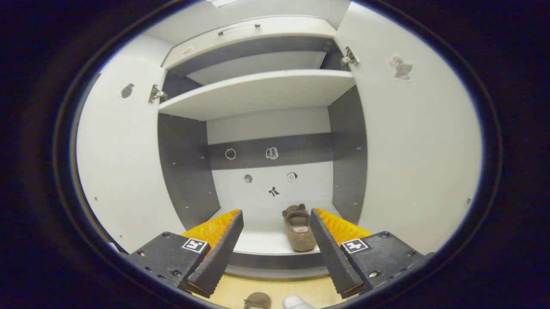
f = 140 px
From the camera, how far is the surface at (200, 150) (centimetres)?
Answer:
About 46.7cm.
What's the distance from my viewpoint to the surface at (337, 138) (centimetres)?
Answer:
About 43.1cm.
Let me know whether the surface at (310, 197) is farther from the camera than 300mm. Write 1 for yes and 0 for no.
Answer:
1
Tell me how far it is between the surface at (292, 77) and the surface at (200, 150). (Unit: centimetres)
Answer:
About 42.9cm.
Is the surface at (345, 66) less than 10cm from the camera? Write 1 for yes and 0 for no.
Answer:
0
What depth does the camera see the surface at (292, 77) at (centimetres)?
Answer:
About 22.0cm.
